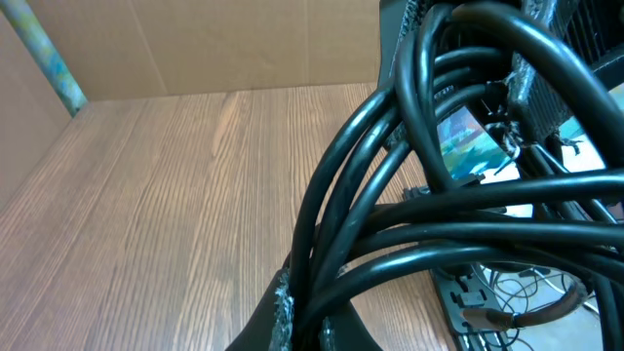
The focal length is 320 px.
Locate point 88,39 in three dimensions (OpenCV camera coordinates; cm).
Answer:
(-51.9, -31.5, 72.3)

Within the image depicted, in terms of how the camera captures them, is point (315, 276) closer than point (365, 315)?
Yes

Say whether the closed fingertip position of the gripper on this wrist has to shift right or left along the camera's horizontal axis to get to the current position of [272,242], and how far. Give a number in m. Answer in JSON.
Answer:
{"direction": "left", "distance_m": 0.066}

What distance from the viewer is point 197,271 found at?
490mm

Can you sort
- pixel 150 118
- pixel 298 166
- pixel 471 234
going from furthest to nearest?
1. pixel 150 118
2. pixel 298 166
3. pixel 471 234

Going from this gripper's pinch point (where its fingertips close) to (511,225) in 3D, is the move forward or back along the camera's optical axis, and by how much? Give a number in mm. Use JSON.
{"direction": "back", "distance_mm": 24}

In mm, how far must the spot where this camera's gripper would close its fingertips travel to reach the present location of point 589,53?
121

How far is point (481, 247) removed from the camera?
2.97 inches

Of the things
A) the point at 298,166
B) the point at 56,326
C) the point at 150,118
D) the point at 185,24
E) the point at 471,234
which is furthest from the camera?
the point at 150,118

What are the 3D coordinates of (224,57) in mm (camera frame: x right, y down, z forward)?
(-217, -292, 776)

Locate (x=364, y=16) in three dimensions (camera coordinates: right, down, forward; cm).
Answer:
(11.8, -37.0, 72.9)

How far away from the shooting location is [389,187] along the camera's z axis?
600 millimetres

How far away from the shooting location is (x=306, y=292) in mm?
85

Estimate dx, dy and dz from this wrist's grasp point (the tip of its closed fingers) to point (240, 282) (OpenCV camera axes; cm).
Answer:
(-10.8, 12.6, 38.0)

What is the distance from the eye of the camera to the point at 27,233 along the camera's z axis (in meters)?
0.547

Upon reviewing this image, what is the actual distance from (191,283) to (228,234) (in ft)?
0.314

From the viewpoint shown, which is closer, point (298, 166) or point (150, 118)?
point (298, 166)

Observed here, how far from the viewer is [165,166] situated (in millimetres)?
656

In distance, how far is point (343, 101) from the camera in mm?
801

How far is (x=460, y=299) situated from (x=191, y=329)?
14.32 inches

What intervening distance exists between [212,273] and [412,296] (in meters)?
0.302

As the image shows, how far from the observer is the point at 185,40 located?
0.740 metres

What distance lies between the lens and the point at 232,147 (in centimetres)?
69.2

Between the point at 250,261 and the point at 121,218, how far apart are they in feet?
0.849

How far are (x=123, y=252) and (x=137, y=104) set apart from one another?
18.00 inches

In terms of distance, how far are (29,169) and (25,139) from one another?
6.1cm

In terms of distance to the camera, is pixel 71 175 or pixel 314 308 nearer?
pixel 314 308
